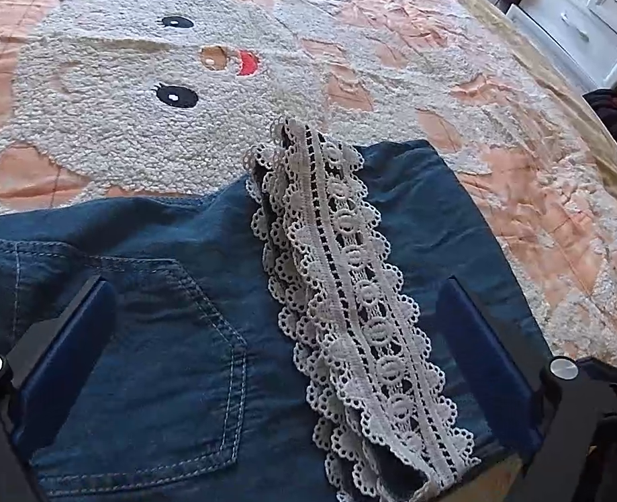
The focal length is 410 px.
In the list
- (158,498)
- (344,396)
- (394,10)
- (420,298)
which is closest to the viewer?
(158,498)

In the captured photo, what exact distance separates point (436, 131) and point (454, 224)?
0.469ft

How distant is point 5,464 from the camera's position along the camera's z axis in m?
0.045

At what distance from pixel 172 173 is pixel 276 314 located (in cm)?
10.9

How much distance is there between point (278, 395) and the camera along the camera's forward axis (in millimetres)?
176

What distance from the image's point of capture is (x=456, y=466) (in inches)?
6.67

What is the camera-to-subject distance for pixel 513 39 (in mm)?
633

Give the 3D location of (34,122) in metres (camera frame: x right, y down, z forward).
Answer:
(-0.178, -0.076, 0.216)

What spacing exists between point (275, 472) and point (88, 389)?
0.277ft

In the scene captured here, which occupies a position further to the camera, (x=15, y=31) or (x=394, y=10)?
(x=394, y=10)

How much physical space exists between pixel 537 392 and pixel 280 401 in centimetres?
12.2

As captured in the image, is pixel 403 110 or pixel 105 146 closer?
pixel 105 146

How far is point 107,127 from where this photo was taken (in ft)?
0.771

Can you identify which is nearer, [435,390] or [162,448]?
[162,448]

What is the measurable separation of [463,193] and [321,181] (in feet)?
0.407

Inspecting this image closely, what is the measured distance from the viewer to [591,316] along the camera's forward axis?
297 mm

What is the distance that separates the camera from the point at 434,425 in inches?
7.16

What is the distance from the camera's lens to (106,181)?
0.216 meters

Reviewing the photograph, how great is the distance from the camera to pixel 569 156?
459 millimetres

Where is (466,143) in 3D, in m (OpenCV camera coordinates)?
(0.157, -0.099, 0.376)

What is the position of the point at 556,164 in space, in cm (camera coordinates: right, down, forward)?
(30.6, -8.9, 43.3)

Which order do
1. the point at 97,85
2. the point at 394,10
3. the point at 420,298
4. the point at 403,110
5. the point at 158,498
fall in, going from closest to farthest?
the point at 158,498 < the point at 420,298 < the point at 97,85 < the point at 403,110 < the point at 394,10

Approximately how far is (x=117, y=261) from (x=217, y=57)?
217 millimetres
